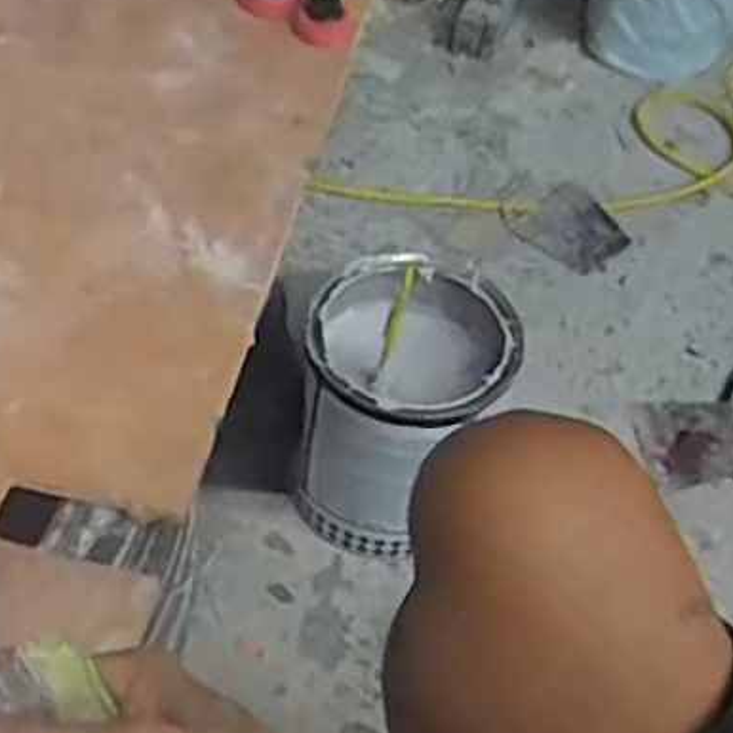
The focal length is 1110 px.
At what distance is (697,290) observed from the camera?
3.743 feet

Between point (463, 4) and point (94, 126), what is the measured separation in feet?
2.13

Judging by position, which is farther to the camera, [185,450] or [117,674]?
[185,450]

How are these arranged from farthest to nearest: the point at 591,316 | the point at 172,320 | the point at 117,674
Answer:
the point at 591,316
the point at 172,320
the point at 117,674

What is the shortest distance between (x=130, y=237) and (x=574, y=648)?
44.9 centimetres

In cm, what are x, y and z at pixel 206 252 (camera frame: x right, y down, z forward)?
(-11.0, -7.8, 75.8)

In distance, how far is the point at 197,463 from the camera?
65.7 cm

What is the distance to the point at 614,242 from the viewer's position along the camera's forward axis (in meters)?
1.16

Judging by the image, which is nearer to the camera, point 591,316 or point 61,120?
point 61,120

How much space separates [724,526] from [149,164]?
0.59 meters

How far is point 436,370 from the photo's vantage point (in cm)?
91.5

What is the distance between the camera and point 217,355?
698mm

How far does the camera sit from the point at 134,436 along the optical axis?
2.186 ft

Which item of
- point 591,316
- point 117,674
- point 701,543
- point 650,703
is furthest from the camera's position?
point 591,316

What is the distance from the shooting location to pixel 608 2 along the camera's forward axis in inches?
50.85

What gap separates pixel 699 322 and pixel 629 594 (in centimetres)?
72.1

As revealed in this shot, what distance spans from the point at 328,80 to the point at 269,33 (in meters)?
0.08

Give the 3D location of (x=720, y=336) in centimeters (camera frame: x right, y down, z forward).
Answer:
(34.5, -2.8, 112.8)

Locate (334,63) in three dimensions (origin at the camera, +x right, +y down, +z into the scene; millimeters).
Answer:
(-27, -235, 883)

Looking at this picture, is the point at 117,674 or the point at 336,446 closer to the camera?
the point at 117,674

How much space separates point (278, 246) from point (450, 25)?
25.48 inches

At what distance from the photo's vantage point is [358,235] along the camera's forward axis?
1168 mm

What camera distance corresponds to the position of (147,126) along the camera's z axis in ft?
2.74
